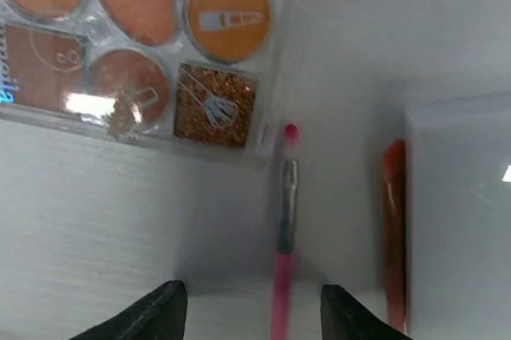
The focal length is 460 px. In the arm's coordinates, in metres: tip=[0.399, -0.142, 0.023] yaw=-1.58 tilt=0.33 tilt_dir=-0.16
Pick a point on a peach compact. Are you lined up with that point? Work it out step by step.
Peach compact: pixel (126, 45)
Where the gripper would land: (253, 290)
Gap right in the image ≈ -0.028 m
Gap up in the image ≈ 0.076 m
Image right, in the arm's axes = (cos(yaw), sin(yaw)) = (cos(-1.58), sin(-1.58)) = (-0.009, -1.000)
Image up, in the arm's axes = (-sin(yaw), cos(yaw)) = (1.000, -0.009)
Move = gap right · image right + gap up · image up = -0.028 · (-0.009, -1.000) + 0.076 · (1.000, -0.009) = (0.076, 0.027) m
Target = tip + move = (0.399, -0.142) + (0.076, 0.027) = (0.475, -0.115) m
Distance to move = √(0.076² + 0.027²) = 0.081 m
Lined up (within 0.02 m)? 0.081 ≥ 0.02, so no
